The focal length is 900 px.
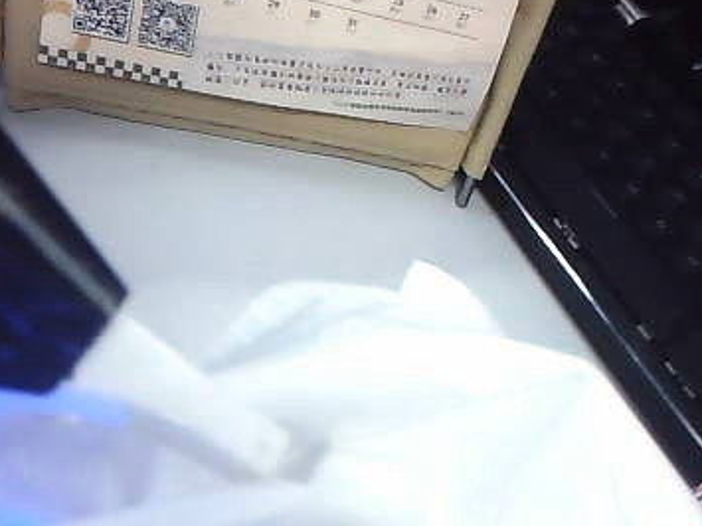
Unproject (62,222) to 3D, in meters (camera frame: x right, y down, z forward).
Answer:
(-0.026, -0.004, 0.082)

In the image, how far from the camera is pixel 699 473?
31.0 centimetres

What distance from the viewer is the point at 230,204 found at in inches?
12.97

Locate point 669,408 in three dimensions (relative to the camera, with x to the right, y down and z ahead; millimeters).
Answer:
(112, 51, 313)

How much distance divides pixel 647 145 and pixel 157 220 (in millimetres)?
202

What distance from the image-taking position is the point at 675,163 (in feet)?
1.209

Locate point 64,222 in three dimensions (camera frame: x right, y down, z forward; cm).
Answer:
(-2.5, -0.4, 8.2)

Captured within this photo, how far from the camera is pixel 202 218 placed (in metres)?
0.321

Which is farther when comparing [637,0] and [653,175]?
[637,0]

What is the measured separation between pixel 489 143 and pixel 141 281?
0.145 meters

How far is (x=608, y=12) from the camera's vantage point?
0.426 meters

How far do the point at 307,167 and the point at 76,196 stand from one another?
0.291 ft

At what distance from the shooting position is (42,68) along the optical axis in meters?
0.312

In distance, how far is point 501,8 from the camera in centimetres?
32.3

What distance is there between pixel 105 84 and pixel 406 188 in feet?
0.398

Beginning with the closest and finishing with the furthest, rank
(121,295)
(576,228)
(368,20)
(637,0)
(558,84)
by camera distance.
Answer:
1. (121,295)
2. (368,20)
3. (576,228)
4. (558,84)
5. (637,0)

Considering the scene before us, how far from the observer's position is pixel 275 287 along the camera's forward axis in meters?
0.311

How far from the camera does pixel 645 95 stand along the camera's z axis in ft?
1.283

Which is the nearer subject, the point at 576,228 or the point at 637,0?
the point at 576,228

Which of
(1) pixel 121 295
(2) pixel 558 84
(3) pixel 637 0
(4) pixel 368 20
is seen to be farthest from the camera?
(3) pixel 637 0

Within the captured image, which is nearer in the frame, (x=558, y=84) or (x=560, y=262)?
(x=560, y=262)

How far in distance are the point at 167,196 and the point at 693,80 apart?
0.248 meters

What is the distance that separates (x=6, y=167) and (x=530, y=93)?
318 mm
